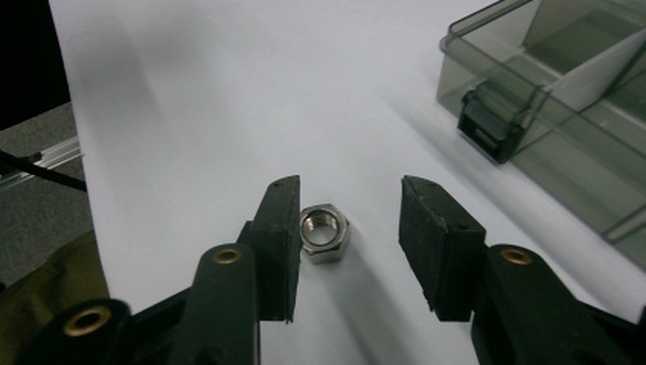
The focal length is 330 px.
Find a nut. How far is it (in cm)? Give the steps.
Pixel: (323, 222)
Edge pixels: (325, 204), (325, 262)
Span in pixels = 262 − 204 = 58 px
Physical span ≈ 2.3 cm
Depth = focal length × physical span / span in pixels = 330 × 2.3 / 58 = 13.1 cm
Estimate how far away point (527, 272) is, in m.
0.06
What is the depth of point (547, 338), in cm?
4.7
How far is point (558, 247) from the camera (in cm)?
12.8
